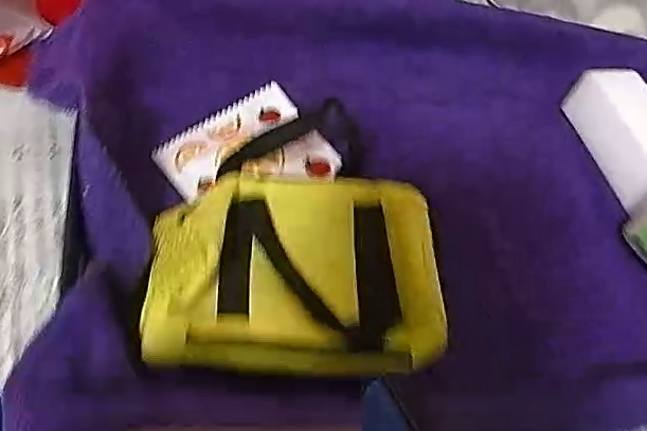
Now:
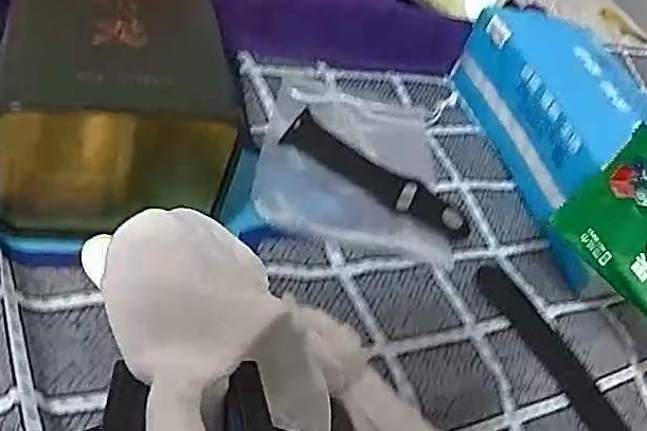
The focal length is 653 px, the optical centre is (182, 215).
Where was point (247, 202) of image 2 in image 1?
out of view
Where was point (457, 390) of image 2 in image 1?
out of view
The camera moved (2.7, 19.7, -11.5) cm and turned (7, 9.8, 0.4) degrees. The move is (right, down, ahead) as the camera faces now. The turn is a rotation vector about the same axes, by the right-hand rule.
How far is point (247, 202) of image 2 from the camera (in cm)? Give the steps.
Same point in image 1: out of view, so can't triangulate
Estimated depth ≈ 25.6 cm
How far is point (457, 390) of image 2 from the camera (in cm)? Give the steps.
Same point in image 1: out of view, so can't triangulate
Estimated depth ≈ 21.4 cm
